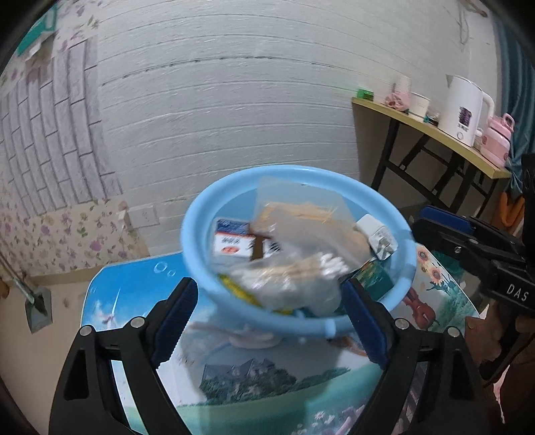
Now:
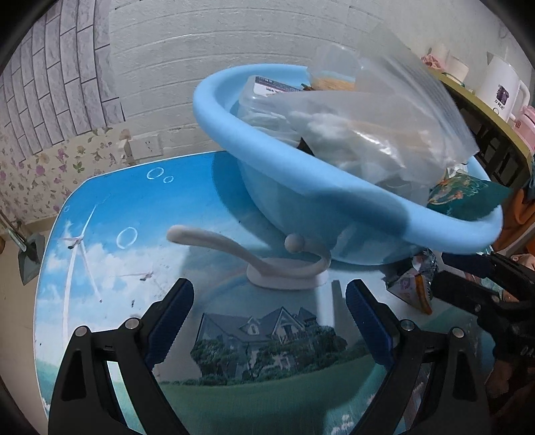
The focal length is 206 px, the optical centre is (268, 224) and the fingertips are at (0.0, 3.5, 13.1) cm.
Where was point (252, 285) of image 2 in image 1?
[234, 347]
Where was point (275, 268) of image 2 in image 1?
[246, 336]
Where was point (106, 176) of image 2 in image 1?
[121, 267]
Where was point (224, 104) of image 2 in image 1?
[198, 238]
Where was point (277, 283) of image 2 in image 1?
[249, 345]
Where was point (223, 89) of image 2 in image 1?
[199, 222]
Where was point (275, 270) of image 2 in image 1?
[246, 338]
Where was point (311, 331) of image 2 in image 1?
[271, 372]
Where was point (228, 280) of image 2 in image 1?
[218, 345]
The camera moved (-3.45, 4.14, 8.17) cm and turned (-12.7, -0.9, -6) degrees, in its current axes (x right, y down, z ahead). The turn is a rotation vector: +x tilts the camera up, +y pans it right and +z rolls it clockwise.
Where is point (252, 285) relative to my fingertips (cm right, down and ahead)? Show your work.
In image 1: (234, 347)
Lens distortion: too large to triangulate
Estimated depth ≈ 13.1 cm
Right of the camera = (x - centre x) · depth / focal length = (252 - 268) · 13.1 / 206 = -1.0 cm
Down from the camera = (y - centre y) · depth / focal length = (285 - 224) · 13.1 / 206 = 3.9 cm
From the fingertips = (right, down, depth) - fingertips = (-1.0, 3.9, 13.1) - (0.0, 3.5, 13.1) = (-1.0, 0.4, 0.0) cm
Between the fingers? yes
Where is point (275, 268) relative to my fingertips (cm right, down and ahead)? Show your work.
In image 1: (246, 336)
Lens distortion: too large to triangulate
Estimated depth ≈ 13.1 cm
Right of the camera = (x - centre x) · depth / focal length = (275 - 268) · 13.1 / 206 = 0.4 cm
Down from the camera = (y - centre y) · depth / focal length = (268 - 224) · 13.1 / 206 = 2.8 cm
From the fingertips = (right, down, depth) - fingertips = (0.4, 2.8, 13.1) - (0.0, 3.5, 13.1) = (0.4, -0.7, 0.0) cm
Between the fingers? yes
